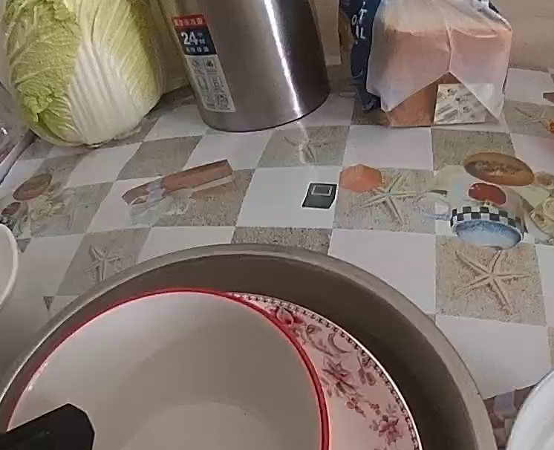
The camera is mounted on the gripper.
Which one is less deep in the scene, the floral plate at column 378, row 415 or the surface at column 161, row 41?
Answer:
floral plate at column 378, row 415
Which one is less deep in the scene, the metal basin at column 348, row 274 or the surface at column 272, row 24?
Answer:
metal basin at column 348, row 274
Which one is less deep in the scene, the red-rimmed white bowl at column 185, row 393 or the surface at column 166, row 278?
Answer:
red-rimmed white bowl at column 185, row 393
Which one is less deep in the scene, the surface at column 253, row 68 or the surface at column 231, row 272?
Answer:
surface at column 231, row 272
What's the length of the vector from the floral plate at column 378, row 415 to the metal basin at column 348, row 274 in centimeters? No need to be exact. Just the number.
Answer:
6
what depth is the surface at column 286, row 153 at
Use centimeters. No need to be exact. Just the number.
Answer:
36
